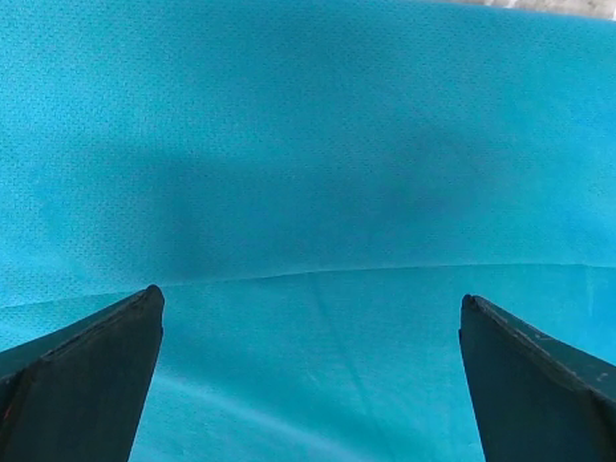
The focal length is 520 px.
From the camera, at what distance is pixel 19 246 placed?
0.174 meters

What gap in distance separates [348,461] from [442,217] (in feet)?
0.424

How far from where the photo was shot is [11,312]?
0.182 meters

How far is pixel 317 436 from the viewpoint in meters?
0.238

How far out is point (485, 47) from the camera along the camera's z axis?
18.3 cm

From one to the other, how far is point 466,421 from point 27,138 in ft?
0.741

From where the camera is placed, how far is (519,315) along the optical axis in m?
0.236

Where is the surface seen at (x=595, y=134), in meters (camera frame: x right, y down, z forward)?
(0.115, -0.039, 0.203)

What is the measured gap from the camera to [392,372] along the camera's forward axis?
0.763ft

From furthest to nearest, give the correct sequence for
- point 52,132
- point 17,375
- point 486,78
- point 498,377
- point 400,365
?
point 400,365, point 486,78, point 52,132, point 498,377, point 17,375

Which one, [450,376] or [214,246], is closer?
[214,246]

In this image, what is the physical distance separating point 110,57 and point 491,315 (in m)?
0.132

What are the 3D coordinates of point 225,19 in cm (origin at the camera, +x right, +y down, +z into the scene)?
(-2.5, -6.5, 16.2)

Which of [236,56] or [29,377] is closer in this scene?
[29,377]

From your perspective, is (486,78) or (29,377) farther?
(486,78)

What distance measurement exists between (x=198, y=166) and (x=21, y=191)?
56 millimetres

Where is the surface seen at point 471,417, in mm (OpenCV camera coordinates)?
(82, 93, 254)

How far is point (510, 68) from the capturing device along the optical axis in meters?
0.187

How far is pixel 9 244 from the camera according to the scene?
174 millimetres

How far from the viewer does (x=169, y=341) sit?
0.670 feet

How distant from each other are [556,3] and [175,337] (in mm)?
190

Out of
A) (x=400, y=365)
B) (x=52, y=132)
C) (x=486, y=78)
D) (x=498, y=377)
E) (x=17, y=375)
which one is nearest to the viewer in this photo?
(x=17, y=375)

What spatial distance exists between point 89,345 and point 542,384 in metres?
0.088
